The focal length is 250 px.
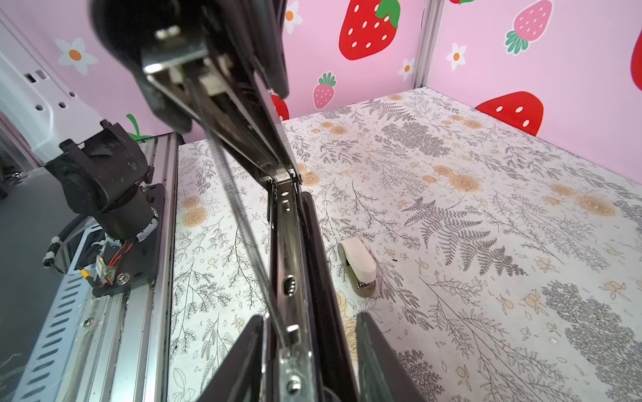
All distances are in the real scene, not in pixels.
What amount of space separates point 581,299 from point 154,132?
804 millimetres

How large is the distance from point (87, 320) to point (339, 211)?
339mm

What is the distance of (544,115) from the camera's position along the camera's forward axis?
1.774ft

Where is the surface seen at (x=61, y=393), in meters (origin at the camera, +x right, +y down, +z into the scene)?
(-0.249, 0.172, 0.237)

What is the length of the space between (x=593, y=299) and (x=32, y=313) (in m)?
0.641

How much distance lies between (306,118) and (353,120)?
0.397 feet

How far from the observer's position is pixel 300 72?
0.640 m

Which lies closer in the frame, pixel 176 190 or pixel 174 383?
pixel 174 383

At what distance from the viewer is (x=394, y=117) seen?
0.622 m

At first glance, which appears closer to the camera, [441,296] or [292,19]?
[441,296]

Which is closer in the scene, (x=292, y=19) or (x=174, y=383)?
(x=174, y=383)

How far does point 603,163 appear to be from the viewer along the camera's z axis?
479 millimetres

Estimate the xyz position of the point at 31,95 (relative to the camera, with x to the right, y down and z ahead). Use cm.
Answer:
(-28.5, -9.7, 22.6)

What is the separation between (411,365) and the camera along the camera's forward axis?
0.826ft

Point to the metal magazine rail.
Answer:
(289, 247)

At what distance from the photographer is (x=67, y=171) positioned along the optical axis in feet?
0.843

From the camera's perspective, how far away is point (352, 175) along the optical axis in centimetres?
46.4

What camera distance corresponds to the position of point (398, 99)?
0.700 metres
